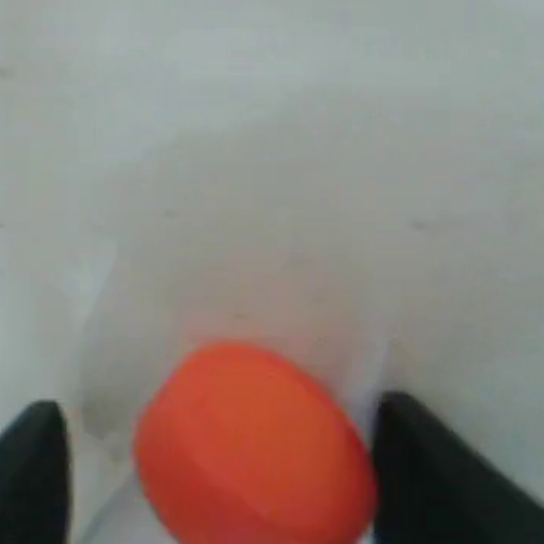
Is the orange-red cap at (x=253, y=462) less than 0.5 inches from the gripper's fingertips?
nope
